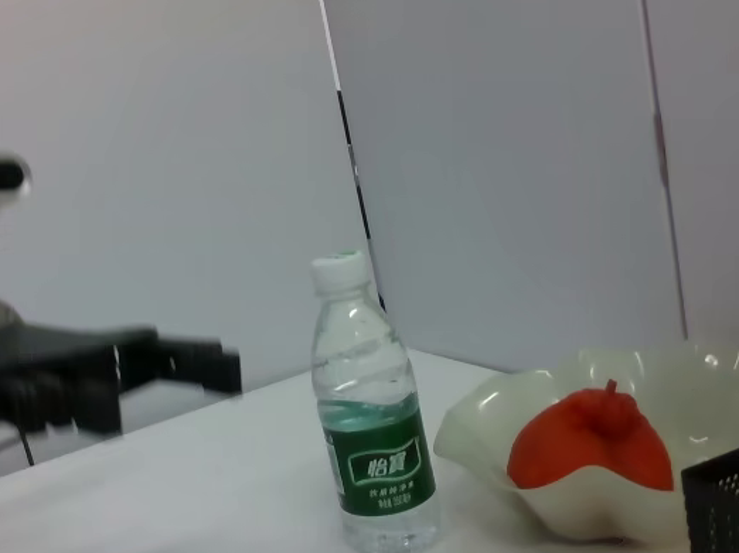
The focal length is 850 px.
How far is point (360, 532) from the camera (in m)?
0.505
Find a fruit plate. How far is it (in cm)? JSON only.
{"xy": [491, 429], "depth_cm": 56.5}
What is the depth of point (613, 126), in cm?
58.8
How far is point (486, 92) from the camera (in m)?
0.694
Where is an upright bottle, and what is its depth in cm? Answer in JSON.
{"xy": [380, 423], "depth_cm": 48.1}
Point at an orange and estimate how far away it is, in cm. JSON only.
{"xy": [583, 443], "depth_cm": 46.1}
